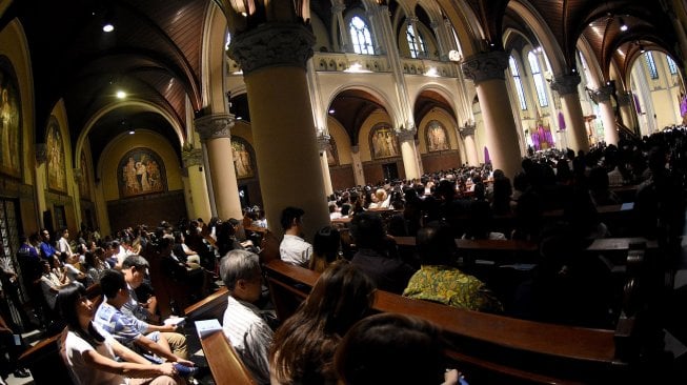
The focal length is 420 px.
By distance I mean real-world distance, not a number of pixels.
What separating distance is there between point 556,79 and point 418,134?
16.1 meters

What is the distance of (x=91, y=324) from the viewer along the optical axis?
2.77m

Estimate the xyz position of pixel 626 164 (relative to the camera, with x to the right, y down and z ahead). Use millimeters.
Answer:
(5141, -506, 7664)

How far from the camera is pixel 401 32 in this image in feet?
90.3

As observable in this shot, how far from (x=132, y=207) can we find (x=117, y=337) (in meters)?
24.0

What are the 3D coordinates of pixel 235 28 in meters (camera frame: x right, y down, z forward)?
(-1.63, -2.45, 6.33)

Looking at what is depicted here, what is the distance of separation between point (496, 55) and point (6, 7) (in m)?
10.1

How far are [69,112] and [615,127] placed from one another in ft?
79.7

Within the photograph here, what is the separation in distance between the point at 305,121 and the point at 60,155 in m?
14.0

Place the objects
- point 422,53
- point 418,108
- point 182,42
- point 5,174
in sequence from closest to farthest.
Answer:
point 5,174 < point 182,42 < point 422,53 < point 418,108

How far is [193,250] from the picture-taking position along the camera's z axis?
339 inches

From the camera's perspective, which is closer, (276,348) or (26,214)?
(276,348)

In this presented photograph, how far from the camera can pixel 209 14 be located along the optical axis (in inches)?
444

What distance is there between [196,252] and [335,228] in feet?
18.2

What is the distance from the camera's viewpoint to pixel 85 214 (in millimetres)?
19750

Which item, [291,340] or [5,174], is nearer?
[291,340]

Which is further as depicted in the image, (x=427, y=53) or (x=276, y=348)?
(x=427, y=53)

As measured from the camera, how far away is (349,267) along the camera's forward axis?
5.44 feet

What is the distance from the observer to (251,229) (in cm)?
877

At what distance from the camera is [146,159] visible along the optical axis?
25.8 m

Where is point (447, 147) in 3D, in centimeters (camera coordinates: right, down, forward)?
(782, -336, 3169)

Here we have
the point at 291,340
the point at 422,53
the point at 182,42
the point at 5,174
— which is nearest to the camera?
the point at 291,340

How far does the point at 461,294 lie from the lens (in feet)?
7.38
